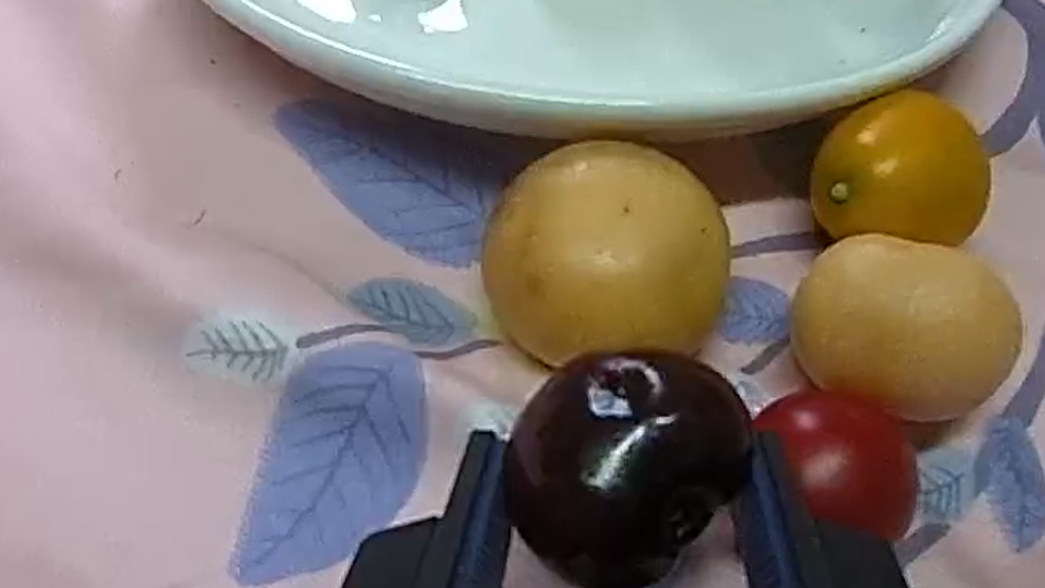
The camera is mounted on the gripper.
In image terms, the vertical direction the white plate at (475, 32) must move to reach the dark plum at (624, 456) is down.
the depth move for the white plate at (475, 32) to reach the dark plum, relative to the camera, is closer
